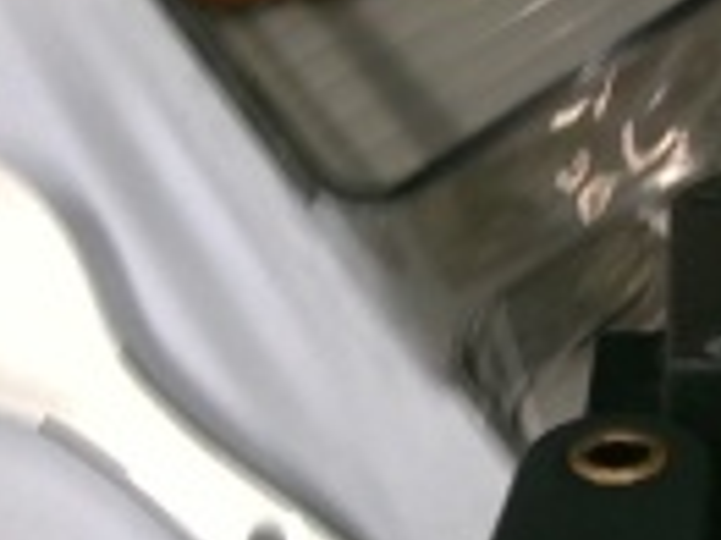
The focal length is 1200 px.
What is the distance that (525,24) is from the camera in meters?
0.269

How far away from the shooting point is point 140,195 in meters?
0.275

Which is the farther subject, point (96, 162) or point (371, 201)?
point (96, 162)

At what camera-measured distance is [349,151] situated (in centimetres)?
26.5

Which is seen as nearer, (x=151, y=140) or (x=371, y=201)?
(x=371, y=201)

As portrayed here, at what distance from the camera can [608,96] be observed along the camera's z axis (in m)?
0.172

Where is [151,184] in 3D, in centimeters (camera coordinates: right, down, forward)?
(-4.3, -1.9, 27.5)

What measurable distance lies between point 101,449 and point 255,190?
6.3 centimetres

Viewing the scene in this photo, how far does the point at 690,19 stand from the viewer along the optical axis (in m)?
0.169

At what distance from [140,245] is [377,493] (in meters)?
0.077

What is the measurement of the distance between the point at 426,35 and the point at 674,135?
0.330 ft

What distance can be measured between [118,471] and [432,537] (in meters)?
0.056

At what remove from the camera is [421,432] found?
0.759 feet

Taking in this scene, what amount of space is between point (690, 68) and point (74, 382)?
12.9 centimetres

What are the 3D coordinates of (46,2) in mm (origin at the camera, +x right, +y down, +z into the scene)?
(-72, -64, 309)

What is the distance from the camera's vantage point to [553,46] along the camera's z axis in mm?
264

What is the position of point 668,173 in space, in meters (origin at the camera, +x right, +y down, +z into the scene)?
(0.050, -0.016, 0.192)

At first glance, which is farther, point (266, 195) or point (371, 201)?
point (266, 195)

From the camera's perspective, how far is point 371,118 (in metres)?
0.268

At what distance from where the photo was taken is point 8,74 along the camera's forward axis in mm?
301

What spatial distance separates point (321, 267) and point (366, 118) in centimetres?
3.6
